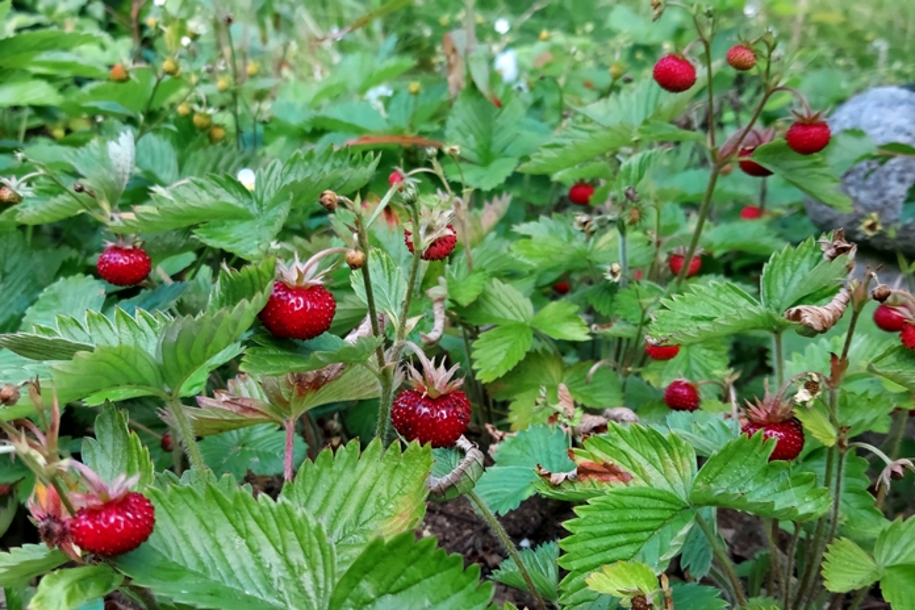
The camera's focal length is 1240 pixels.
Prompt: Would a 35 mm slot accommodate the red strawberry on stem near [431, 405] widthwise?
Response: yes

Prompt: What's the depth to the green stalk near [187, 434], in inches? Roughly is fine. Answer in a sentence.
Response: The camera sees the green stalk near [187, 434] at a depth of 10 in.

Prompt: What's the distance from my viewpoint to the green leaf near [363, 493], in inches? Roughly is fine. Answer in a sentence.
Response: Looking through the camera, the green leaf near [363, 493] is about 9 in away.

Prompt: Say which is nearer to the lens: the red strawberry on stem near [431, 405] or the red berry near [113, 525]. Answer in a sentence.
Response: Looking at the red strawberry on stem near [431, 405] and the red berry near [113, 525], what sits nearer the lens is the red berry.

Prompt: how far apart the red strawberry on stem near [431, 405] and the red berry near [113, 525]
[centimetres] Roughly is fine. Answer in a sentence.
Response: The Euclidean distance from the red strawberry on stem near [431, 405] to the red berry near [113, 525] measures 7 cm.

